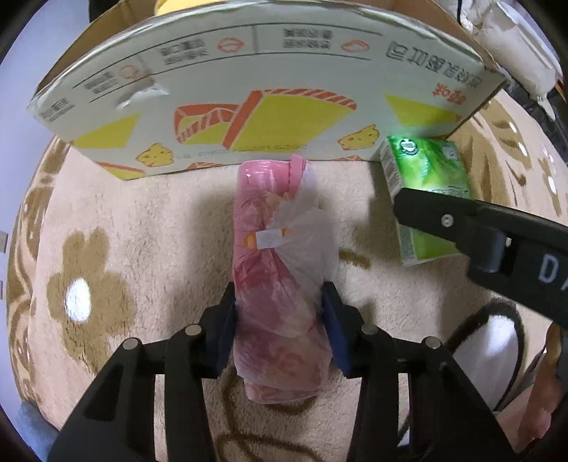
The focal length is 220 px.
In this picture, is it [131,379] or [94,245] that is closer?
[131,379]

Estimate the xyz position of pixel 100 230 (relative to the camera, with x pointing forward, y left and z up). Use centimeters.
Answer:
(12.8, 14.0, 0.1)

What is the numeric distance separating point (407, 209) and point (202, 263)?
11.6 centimetres

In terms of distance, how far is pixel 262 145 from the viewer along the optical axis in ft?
0.39

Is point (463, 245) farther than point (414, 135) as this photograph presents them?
No

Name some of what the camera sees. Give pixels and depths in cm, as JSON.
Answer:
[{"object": "cardboard box", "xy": [256, 92], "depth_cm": 7.7}]

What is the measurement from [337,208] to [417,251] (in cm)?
5.9

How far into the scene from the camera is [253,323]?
0.308ft

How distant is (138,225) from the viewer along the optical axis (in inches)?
5.10

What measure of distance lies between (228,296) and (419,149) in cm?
13.2

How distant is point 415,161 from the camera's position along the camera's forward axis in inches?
4.03

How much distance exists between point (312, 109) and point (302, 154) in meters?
0.04

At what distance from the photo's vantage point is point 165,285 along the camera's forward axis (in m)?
0.12

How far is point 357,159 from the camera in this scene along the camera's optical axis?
13.8cm

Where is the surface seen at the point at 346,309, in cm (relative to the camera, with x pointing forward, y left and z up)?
(8.7, -2.8, -3.3)

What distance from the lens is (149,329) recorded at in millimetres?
111

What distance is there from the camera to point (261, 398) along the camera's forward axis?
8.6 cm

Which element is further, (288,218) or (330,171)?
(330,171)
